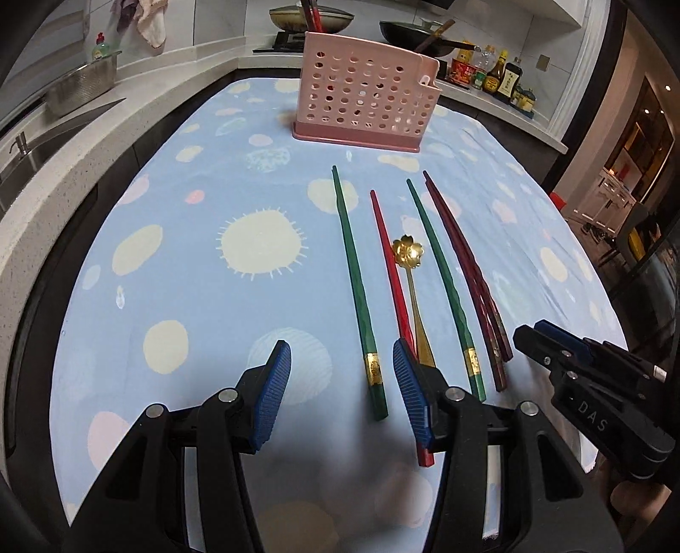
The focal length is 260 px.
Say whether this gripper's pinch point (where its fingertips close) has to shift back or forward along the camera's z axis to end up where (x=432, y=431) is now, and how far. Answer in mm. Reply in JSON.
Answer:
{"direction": "back", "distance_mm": 66}

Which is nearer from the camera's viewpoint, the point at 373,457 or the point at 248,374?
the point at 248,374

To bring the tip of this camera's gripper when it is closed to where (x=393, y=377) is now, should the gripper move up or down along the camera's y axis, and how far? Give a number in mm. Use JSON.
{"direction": "down", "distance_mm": 26}

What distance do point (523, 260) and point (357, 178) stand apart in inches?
8.10

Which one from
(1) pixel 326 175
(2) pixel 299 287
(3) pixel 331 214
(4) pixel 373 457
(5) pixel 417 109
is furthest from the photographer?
(5) pixel 417 109

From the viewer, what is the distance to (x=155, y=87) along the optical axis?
288mm

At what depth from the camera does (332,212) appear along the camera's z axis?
0.221 meters

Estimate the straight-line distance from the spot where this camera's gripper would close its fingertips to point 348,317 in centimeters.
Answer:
3.7

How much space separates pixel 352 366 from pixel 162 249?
16.3 centimetres

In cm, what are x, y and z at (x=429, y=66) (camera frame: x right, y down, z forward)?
(12.7, -29.9, 26.8)

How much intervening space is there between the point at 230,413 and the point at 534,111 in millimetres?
1523

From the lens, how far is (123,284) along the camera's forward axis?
0.474ft

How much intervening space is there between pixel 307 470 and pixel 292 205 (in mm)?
197

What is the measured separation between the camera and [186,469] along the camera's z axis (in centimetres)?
9.2

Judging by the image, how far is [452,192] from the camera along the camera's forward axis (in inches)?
11.11

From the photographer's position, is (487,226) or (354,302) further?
(487,226)

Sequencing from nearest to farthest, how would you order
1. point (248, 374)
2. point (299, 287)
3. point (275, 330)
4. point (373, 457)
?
point (248, 374)
point (373, 457)
point (275, 330)
point (299, 287)

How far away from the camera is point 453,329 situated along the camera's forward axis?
17.5 cm

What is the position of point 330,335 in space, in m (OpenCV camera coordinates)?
(-0.006, 0.037, 0.157)

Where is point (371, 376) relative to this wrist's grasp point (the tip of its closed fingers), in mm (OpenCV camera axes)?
(18, 24, 14)

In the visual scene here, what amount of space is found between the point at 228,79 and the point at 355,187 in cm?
59.8

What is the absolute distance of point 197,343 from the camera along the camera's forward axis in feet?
0.449

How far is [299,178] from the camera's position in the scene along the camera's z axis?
0.242 m

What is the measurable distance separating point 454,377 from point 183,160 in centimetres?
33.1

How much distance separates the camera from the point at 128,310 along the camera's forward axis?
0.444ft

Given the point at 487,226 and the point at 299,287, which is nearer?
the point at 299,287

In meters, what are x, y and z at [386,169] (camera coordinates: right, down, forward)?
(0.053, -0.124, 0.283)
